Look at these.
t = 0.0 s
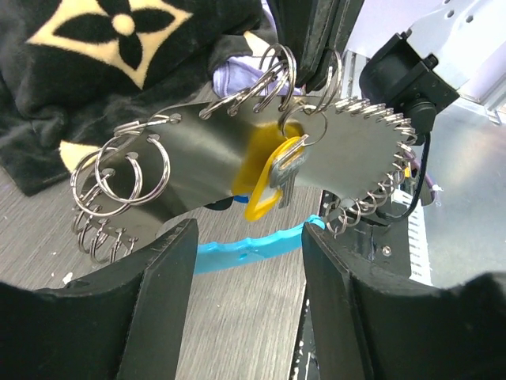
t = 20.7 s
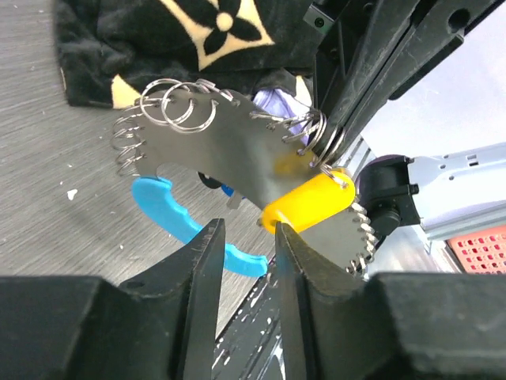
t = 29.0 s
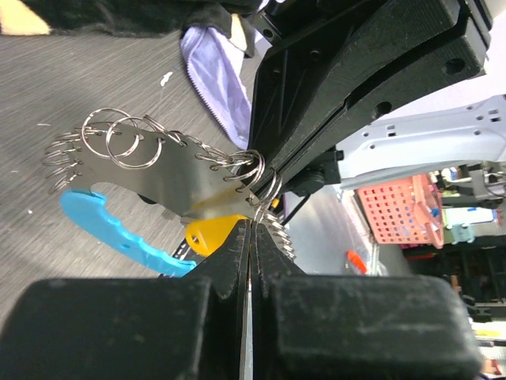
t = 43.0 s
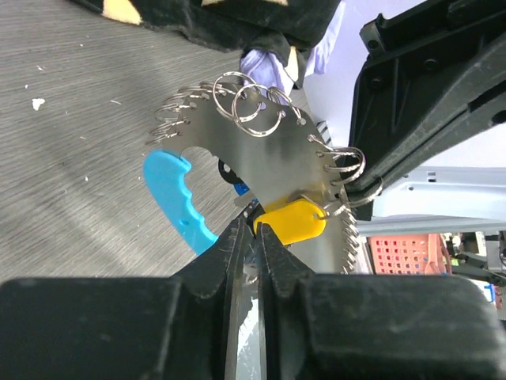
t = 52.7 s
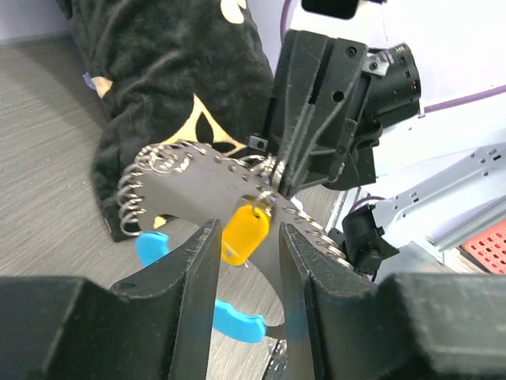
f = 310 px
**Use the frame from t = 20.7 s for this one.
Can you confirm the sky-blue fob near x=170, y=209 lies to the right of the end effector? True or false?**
false

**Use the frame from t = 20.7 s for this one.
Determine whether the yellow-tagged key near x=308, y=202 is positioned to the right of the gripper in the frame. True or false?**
true

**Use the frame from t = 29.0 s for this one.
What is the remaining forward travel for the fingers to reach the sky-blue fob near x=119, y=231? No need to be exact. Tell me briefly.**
2 centimeters more.

